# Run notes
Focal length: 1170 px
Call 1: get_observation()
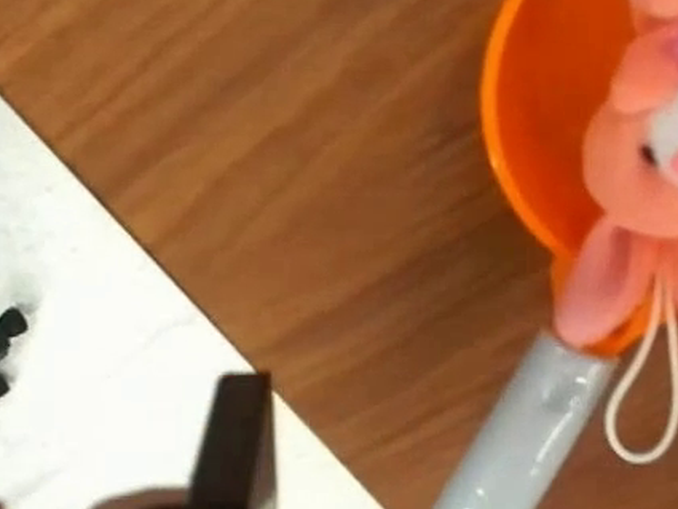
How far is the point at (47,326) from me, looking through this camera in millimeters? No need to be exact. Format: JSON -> {"answer_mm": 1171}
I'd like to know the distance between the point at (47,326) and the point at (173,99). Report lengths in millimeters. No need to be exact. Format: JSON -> {"answer_mm": 947}
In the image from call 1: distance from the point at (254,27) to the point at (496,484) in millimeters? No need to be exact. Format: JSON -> {"answer_mm": 115}
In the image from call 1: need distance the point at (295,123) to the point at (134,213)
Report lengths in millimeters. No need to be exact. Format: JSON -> {"answer_mm": 46}
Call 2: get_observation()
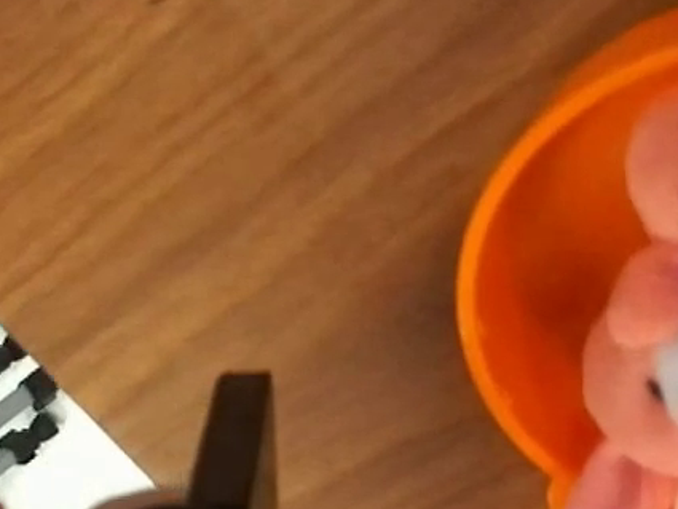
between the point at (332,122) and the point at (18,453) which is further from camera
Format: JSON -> {"answer": "point at (18,453)"}
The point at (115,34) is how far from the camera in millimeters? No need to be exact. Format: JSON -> {"answer_mm": 207}
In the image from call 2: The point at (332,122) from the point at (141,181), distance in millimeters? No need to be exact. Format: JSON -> {"answer_mm": 39}
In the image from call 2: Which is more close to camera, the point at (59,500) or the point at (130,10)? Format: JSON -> {"answer": "point at (130,10)"}
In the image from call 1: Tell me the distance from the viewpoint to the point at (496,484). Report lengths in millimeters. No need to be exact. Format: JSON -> {"answer_mm": 265}
